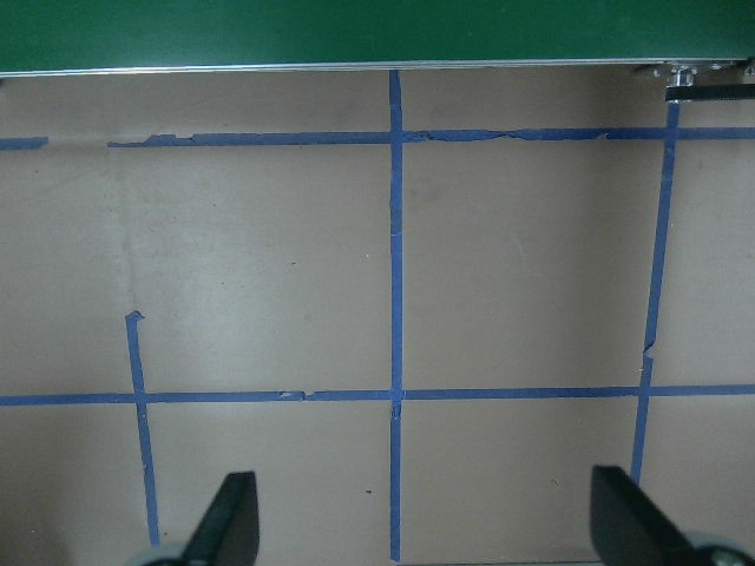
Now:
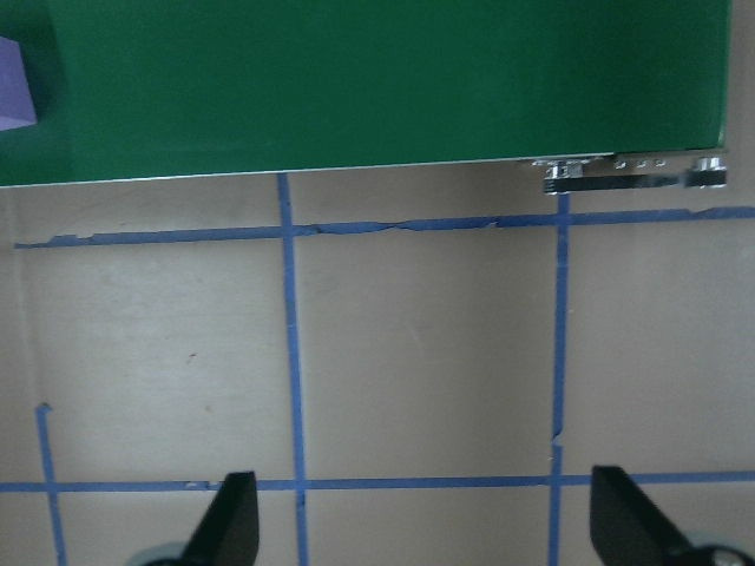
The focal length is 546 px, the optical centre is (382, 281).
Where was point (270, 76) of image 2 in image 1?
out of view
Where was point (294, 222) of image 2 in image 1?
[404, 127]
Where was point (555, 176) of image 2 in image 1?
[677, 84]
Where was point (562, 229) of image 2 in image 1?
[669, 143]
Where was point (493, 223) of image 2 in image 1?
[603, 135]
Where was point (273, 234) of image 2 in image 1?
[382, 139]
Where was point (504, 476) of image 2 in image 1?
[594, 388]
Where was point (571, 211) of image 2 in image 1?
[680, 125]
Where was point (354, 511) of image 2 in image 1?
[446, 421]
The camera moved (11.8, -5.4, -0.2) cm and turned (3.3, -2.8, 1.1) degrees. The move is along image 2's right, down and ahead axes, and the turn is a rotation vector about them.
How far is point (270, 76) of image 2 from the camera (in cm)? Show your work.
Same point in image 1: out of view, so can't triangulate
Estimated depth ~ 39.7 cm
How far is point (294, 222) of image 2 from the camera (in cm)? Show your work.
Same point in image 1: (404, 127)
Lens distortion: small
Without the rotation = (404, 127) rotated by (-3.3, 2.8, -1.1) degrees = (428, 159)
Shift in x = 428 - 294 = 134 px
Pixels from centre = 428 - 382 = 46 px
Depth = (focal length * move right - pixels from centre * move ahead) / shift = (546 * 11.8 - 46 * (-0.2)) / 134 = (6442.8 - (-9.2)) / 134 = 6452 / 134 = 48.1 cm
